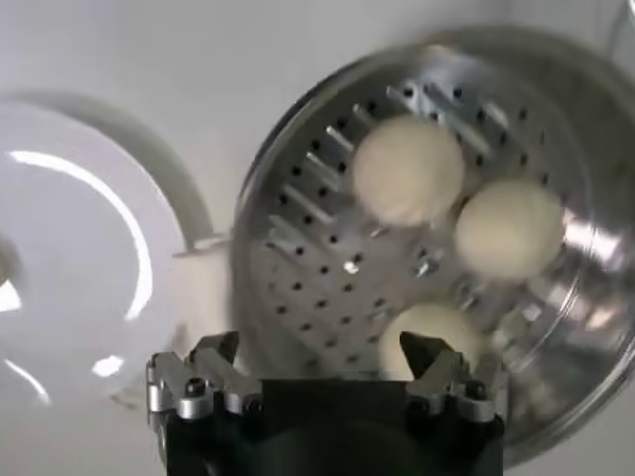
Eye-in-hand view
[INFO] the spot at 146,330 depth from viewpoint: 47 cm
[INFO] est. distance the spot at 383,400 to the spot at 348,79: 21 cm
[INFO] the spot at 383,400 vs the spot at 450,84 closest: the spot at 383,400
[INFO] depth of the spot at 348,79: 28 cm
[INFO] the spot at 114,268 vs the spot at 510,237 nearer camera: the spot at 510,237
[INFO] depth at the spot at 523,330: 36 cm
